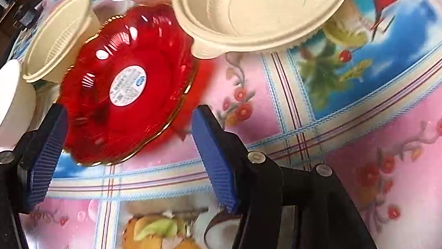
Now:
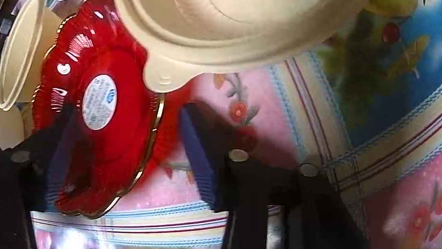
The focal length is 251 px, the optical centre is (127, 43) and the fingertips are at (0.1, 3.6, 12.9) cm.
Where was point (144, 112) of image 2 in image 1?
[169, 93]
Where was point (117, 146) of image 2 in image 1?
[140, 117]
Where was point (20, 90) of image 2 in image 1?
[55, 65]
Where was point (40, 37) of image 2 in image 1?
[88, 25]
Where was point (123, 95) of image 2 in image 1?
[152, 81]
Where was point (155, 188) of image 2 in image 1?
[168, 149]
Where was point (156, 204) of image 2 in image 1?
[167, 161]
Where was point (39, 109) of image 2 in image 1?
[68, 84]
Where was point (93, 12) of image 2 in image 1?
[140, 16]
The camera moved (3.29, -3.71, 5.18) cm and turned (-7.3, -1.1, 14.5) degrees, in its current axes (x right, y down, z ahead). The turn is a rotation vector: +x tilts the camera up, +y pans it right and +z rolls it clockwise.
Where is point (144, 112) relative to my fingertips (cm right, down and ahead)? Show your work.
Match in image 1: (169, 93)
Lens distortion: small
Corrected for the turn = (169, 93) rotated by (7.3, 1.1, -14.5) degrees = (180, 48)
Shift in y = 48 − 112 = -64 px
Pixels from centre = 48 − 43 = 5 px
Depth = (focal length × move down − pixels from centre × move ahead) / shift = (251 × (-3.71) − 5 × 5.18) / (-64) = (-931.21 − 25.9) / (-64) = -957.11 / (-64) = 15.0 cm
Right of the camera ≈ 1.1 cm
Down from the camera ≈ 4.3 cm
From the fingertips = (right, down, depth) − fingertips = (1.1, 4.3, 15.0) − (0.1, 3.6, 12.9) = (1.0, 0.7, 2.1) cm
Between the fingers? no
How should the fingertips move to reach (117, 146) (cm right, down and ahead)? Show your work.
Match in image 1: (140, 117)
Lens distortion: small
Corrected for the turn = (140, 117) rotated by (7.3, 1.1, -14.5) degrees = (158, 78)
Shift in y = 78 − 146 = -68 px
Pixels from centre = 78 − 43 = 35 px
Depth = (focal length × move down − pixels from centre × move ahead) / shift = (251 × (-3.71) − 35 × 5.18) / (-68) = (-931.21 − 181.3) / (-68) = -1112.51 / (-68) = 16.4 cm
Right of the camera ≈ -0.7 cm
Down from the camera ≈ 7.1 cm
From the fingertips = (right, down, depth) − fingertips = (-0.7, 7.1, 16.4) − (0.1, 3.6, 12.9) = (-0.8, 3.5, 3.5) cm
Between the fingers? no
